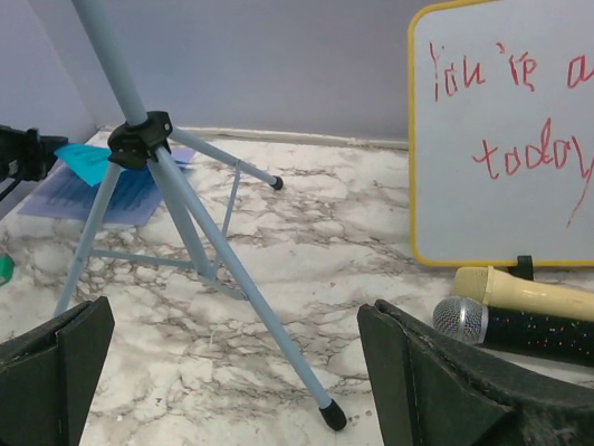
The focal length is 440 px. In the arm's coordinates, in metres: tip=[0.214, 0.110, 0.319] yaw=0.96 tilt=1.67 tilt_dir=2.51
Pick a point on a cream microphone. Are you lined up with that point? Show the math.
Cream microphone: at (489, 286)
Spot straight below the gripper: below the picture
Error right in the picture ~ 0.192 m
Error up in the picture ~ 0.195 m
Picture right, in the arm's axes = (cos(yaw), sin(yaw)) = (cos(0.96), sin(0.96)) = (0.574, 0.819)
Picture up, in the arm's axes = (-sin(yaw), cos(yaw)) = (-0.819, 0.574)
Move = error right * picture right + error up * picture up = 0.192 * (0.574, 0.819) + 0.195 * (-0.819, 0.574) = (-0.049, 0.269) m
Target = tip + move = (0.214, 0.110) + (-0.049, 0.269) = (0.165, 0.379) m
Length of the move = sqrt((-0.049)**2 + 0.269**2) = 0.273 m
Lined up (within 0.02 m)? 0.273 >= 0.02, so no
